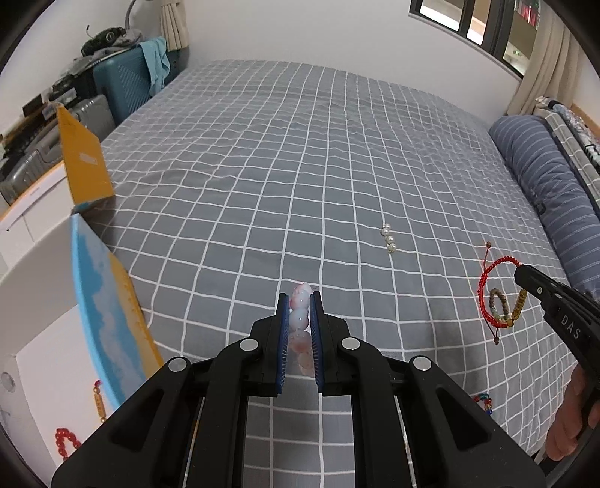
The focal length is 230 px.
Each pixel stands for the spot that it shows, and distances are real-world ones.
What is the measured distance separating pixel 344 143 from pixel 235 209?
0.32m

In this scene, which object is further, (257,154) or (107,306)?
(257,154)

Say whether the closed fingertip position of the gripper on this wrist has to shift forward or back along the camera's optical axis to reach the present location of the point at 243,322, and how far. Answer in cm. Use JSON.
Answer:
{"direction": "forward", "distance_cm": 10.3}

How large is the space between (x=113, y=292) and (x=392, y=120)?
81.8cm

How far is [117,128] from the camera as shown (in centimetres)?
48.9

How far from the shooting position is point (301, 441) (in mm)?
166

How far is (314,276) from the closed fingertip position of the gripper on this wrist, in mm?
148

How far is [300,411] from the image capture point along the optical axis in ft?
0.61

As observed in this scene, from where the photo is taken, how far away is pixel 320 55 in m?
0.74

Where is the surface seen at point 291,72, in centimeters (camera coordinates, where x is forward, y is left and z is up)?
(71.1, 2.6, 67.9)

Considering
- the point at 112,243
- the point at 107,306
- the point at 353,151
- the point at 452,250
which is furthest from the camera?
the point at 353,151

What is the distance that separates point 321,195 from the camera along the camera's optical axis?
369 millimetres

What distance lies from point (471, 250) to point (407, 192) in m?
0.17

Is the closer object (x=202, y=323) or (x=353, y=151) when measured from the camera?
(x=202, y=323)

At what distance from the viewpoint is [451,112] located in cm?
72.0

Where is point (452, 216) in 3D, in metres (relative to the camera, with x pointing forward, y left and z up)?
(0.390, -0.313, 0.062)

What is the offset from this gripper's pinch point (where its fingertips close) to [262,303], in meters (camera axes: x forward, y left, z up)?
(0.119, 0.040, -0.028)

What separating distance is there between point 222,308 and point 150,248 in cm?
13.7

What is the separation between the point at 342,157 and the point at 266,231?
25.8 cm

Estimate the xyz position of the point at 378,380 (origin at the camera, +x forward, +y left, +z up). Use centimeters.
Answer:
(5.6, -2.3, -3.9)

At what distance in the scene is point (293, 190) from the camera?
371 mm

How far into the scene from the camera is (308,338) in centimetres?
10.6

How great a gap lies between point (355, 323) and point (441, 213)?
0.30 meters

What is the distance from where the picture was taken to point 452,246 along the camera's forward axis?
0.34 metres

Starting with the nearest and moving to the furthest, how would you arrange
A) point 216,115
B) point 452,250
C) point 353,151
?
1. point 452,250
2. point 353,151
3. point 216,115

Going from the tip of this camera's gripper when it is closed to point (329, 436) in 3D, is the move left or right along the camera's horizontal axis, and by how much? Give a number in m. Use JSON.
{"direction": "right", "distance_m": 0.032}

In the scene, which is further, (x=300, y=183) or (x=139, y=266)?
(x=300, y=183)
